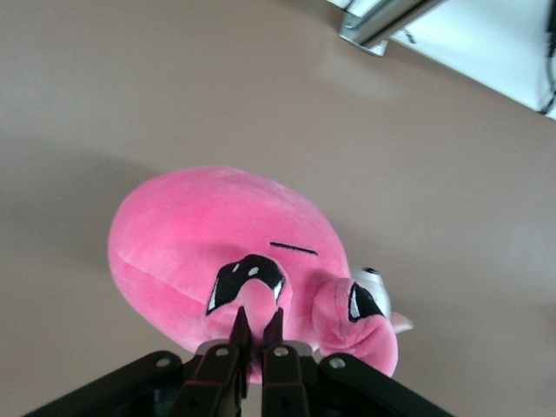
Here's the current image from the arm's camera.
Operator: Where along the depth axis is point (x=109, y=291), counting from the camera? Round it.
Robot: roughly 50 cm
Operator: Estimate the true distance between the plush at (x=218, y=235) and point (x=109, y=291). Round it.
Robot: roughly 39 cm
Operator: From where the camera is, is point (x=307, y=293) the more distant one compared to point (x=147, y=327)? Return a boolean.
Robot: false
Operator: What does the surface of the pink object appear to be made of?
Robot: Soft, plush fabric
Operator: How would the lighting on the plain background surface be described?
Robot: Fairly dim, with soft shadows
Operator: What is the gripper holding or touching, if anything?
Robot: A pink plush toy
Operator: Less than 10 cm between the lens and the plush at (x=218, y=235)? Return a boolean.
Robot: false
